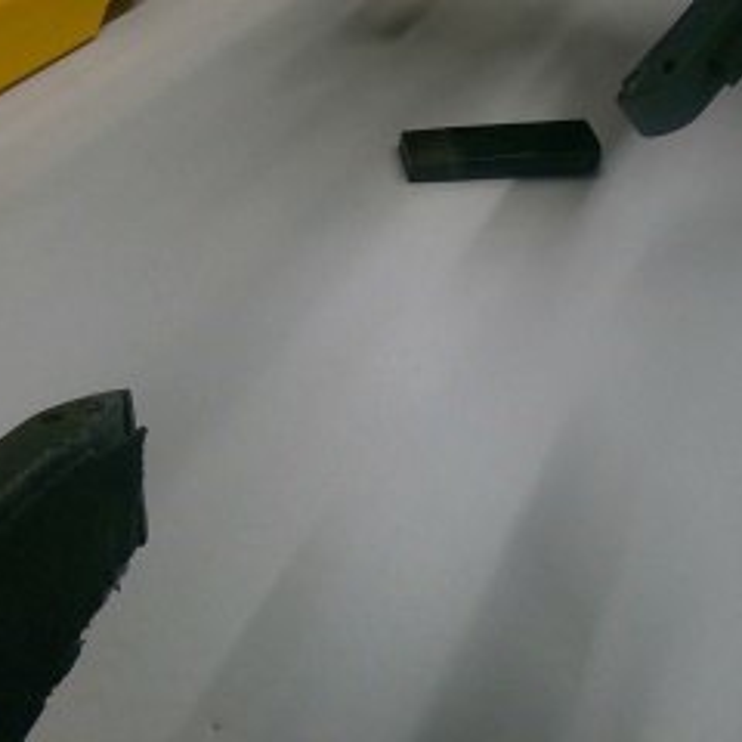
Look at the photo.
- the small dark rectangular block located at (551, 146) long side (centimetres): 6
